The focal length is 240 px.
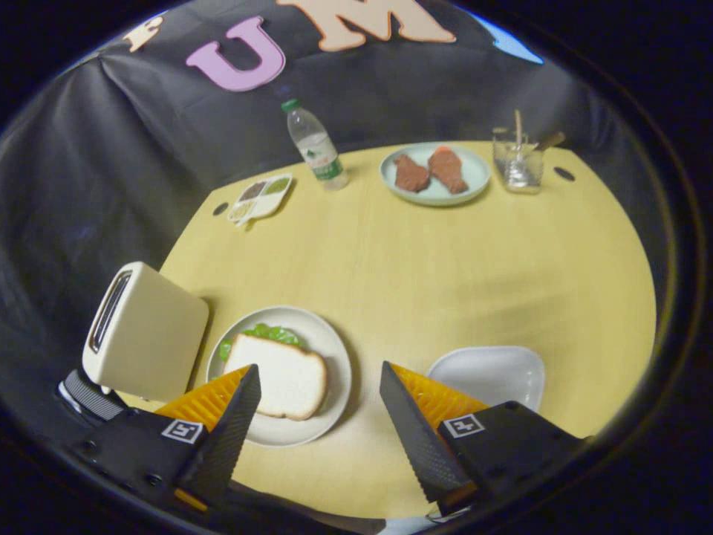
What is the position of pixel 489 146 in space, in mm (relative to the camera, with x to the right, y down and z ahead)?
(342, -341, 462)

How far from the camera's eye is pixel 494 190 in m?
0.362

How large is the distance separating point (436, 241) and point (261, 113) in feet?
2.130

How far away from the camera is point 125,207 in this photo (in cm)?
51.7

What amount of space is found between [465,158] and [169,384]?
707 millimetres

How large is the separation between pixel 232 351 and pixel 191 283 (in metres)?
0.280

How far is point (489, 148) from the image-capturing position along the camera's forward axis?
17.84 inches

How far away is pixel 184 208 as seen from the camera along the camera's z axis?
0.711 metres

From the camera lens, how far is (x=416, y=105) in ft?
1.604

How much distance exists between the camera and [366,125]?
57.3 cm

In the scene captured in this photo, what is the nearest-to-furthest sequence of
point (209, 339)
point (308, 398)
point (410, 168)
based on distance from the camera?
point (308, 398) → point (209, 339) → point (410, 168)

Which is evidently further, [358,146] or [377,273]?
[358,146]

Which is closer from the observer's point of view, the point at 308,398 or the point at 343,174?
the point at 308,398

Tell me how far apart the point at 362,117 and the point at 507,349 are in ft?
2.214

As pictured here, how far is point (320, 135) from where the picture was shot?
1.253ft

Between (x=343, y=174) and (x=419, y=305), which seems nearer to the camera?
(x=419, y=305)

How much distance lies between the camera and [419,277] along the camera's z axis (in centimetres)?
30.9

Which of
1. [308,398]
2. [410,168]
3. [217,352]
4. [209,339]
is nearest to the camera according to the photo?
[308,398]

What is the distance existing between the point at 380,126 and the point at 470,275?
543 millimetres

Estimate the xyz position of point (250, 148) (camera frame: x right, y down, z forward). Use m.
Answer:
(-0.332, -0.461, 0.661)

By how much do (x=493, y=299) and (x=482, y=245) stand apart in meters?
0.091

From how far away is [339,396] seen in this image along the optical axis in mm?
228

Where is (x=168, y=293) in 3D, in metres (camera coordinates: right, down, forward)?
(-0.282, 0.042, 0.288)
